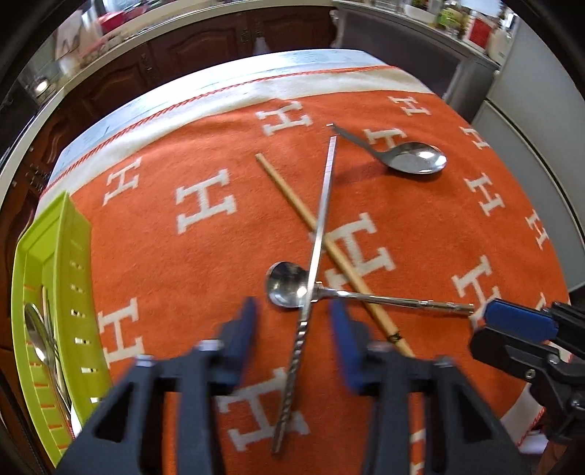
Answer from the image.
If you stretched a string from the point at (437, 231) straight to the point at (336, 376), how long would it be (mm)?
about 127 millimeters
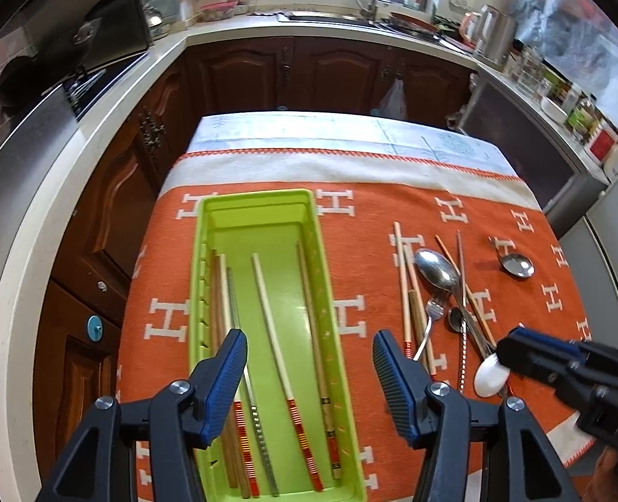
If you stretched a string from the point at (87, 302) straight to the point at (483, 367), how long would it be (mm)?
about 505 millimeters
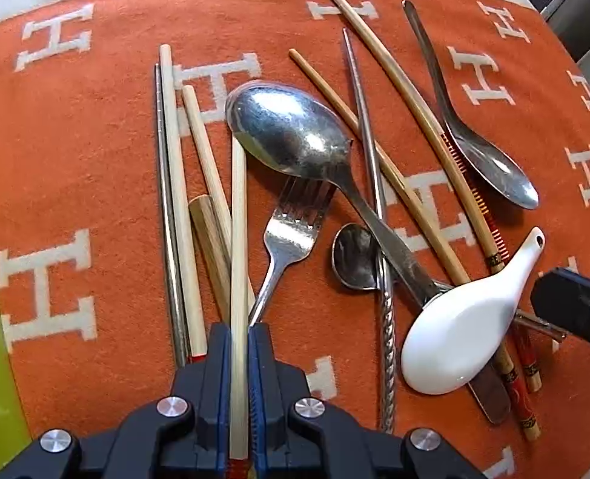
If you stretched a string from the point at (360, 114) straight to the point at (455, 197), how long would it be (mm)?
about 63 millimeters
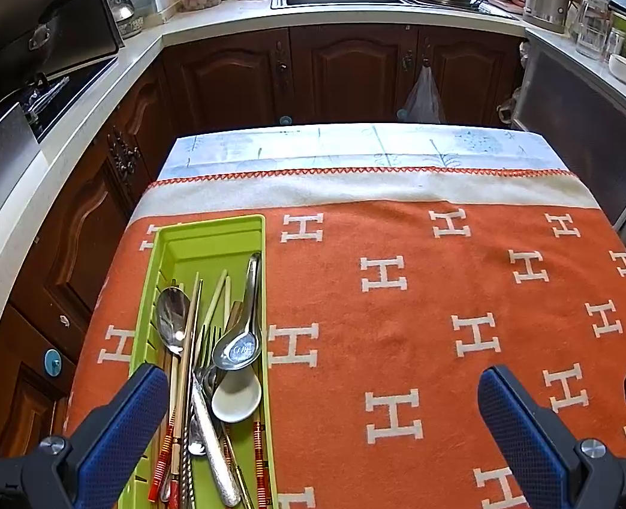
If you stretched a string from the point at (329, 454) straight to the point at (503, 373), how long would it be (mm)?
about 212 millimeters
